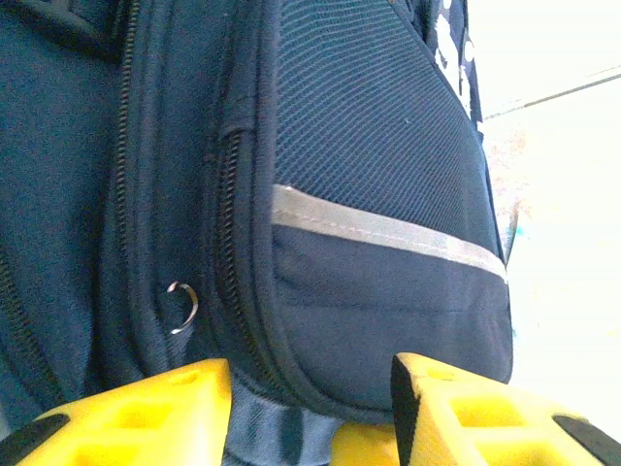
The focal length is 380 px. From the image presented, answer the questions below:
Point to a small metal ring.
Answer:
[181, 306]

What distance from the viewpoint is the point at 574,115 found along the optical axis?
66.6 cm

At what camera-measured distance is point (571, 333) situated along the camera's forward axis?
2.025ft

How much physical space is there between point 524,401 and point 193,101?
0.333 feet

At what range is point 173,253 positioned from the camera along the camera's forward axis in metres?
0.10

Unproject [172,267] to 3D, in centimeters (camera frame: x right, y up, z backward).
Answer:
(-3.6, -0.9, -10.2)

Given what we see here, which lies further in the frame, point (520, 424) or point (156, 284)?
point (156, 284)

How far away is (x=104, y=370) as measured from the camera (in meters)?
0.10

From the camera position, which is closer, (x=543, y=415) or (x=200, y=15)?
(x=543, y=415)

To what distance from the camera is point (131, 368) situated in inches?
4.08

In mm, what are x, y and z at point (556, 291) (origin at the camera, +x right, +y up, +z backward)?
(426, -98, -642)

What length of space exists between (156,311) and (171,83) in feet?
0.20

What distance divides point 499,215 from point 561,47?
0.30 m

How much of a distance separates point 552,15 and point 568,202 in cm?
30.1

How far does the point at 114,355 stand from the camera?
103mm

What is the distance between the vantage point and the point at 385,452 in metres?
0.11

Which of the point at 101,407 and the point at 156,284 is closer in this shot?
the point at 101,407

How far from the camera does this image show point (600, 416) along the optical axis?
1.887 ft
